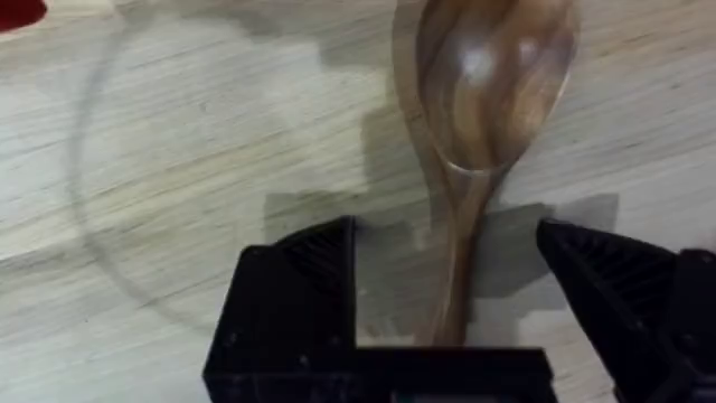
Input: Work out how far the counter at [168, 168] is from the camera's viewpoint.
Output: 19.7 centimetres
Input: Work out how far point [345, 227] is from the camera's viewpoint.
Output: 17.9 centimetres
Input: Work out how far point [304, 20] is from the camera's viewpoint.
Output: 18.3 centimetres
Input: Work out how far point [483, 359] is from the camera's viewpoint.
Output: 10.5 centimetres
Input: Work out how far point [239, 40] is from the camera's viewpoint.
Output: 18.4 centimetres
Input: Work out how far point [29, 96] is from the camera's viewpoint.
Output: 18.7 centimetres
